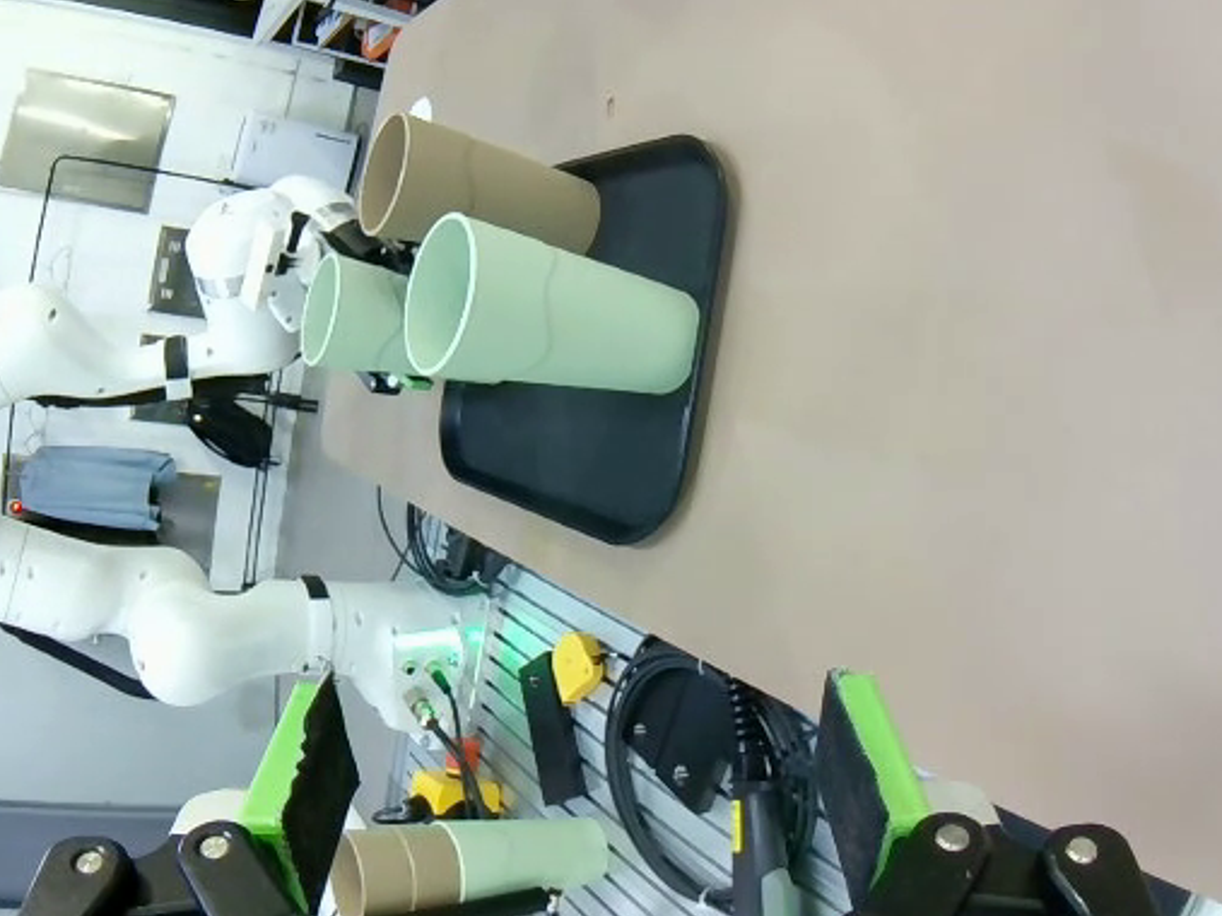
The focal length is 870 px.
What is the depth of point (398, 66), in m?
1.071
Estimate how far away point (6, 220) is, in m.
3.353
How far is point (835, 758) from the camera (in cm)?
12.3
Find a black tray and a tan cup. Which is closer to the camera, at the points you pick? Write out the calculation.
Black tray: pixel (596, 459), depth ≈ 59.3 cm
Tan cup: pixel (430, 169), depth ≈ 53.2 cm
Depths: 53.2 < 59.3
Answer: tan cup
